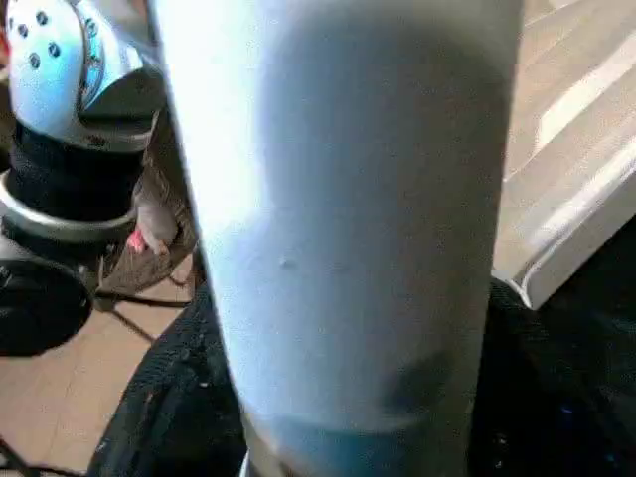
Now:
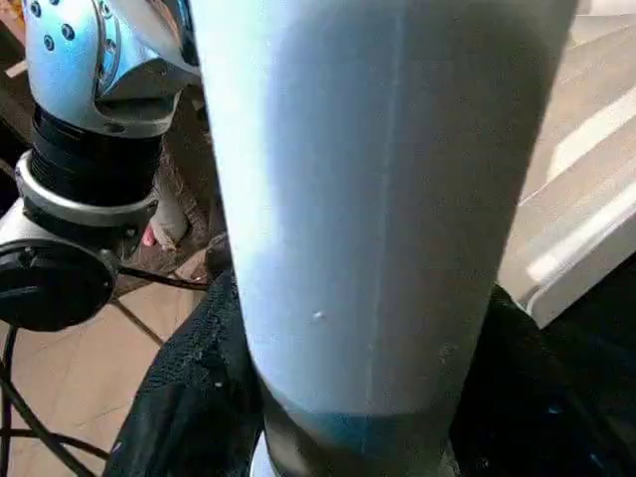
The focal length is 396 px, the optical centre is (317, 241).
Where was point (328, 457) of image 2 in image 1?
out of view
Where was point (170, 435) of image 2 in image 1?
on the gripper
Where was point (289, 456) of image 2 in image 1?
out of view
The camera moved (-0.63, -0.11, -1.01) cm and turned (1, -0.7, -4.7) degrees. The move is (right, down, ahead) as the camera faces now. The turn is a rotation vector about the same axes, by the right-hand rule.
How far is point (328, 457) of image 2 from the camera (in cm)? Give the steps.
Match in image 1: out of view, so can't triangulate
Estimated depth ≈ 7.4 cm
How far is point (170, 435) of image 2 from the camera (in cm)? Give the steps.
Match in image 1: it moves with the camera, so can't triangulate
Estimated depth ≈ 5.7 cm
